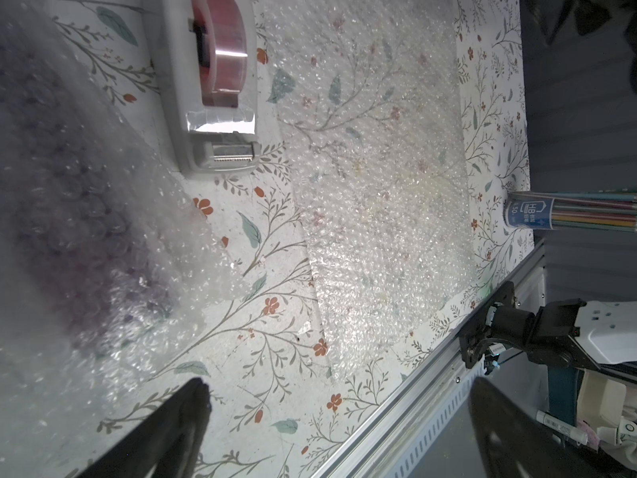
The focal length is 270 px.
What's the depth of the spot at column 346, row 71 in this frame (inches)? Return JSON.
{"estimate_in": 10.7}
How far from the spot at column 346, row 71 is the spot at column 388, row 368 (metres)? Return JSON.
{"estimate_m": 0.325}
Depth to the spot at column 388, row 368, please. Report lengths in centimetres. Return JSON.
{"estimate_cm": 33.4}
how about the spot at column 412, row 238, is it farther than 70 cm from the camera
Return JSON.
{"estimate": false}
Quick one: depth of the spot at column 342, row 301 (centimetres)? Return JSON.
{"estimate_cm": 28.4}
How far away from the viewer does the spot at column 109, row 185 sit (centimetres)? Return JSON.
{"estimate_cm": 13.7}
